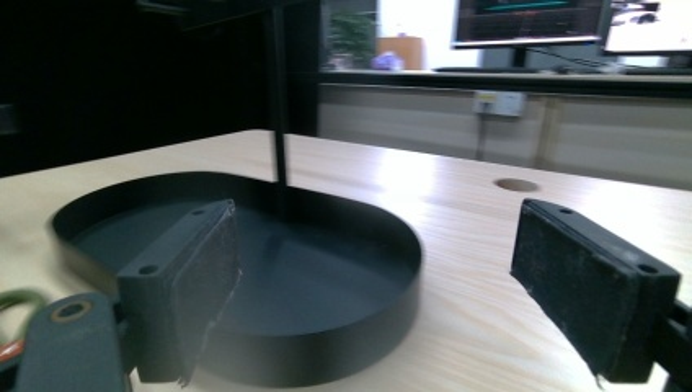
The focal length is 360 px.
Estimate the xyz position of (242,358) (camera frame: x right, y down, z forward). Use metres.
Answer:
(-0.045, 0.070, 0.153)

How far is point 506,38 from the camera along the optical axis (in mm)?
1565

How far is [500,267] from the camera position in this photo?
0.252m

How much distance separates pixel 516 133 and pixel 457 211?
1188 millimetres

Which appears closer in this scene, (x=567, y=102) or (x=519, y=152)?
(x=567, y=102)

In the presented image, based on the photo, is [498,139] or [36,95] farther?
[498,139]

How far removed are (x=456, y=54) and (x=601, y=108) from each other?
0.865 metres

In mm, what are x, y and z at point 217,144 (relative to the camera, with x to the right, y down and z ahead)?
(-228, -91, 635)

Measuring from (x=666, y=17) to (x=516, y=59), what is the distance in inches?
21.02

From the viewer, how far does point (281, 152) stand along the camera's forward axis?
29.3 centimetres

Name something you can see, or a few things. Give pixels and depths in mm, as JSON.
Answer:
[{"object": "tray", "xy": [343, 325], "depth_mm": 151}]

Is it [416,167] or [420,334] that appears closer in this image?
[420,334]

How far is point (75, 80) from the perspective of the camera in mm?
821

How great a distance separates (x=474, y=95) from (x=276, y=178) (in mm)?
1322

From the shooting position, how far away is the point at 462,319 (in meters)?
0.202

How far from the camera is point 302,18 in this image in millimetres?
1506

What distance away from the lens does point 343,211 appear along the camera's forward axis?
28.6cm

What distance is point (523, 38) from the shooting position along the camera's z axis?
152.5cm
